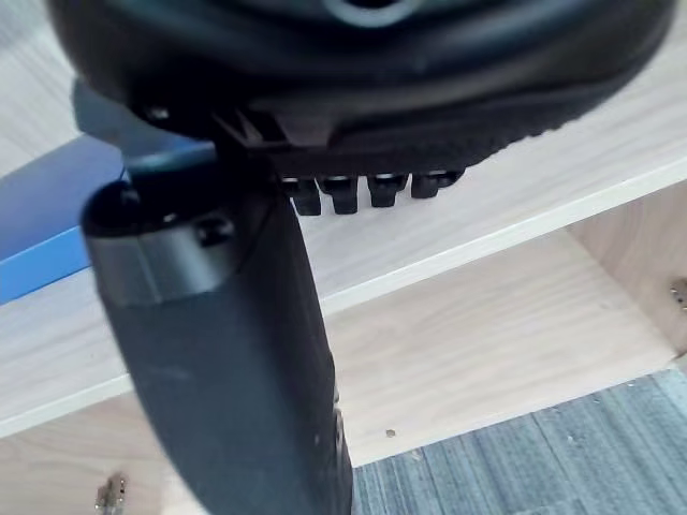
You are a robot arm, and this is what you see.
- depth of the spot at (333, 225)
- 0.209 meters.
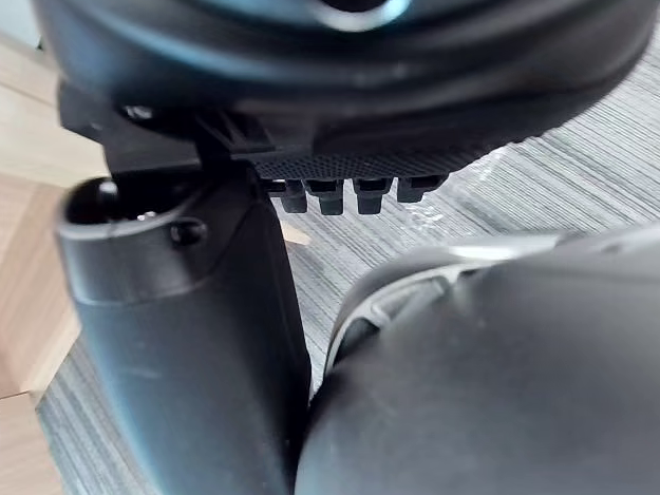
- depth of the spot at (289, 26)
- 0.040 meters.
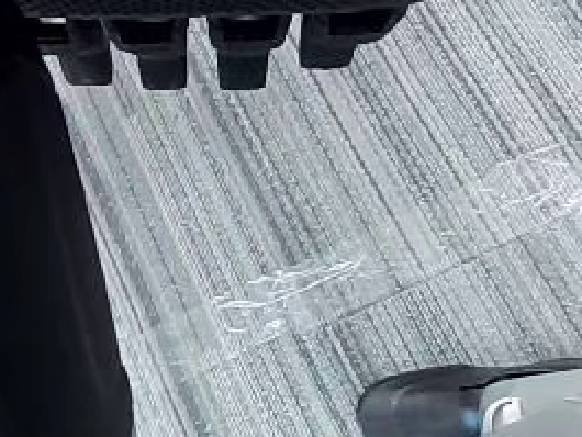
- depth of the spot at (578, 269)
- 0.618 meters.
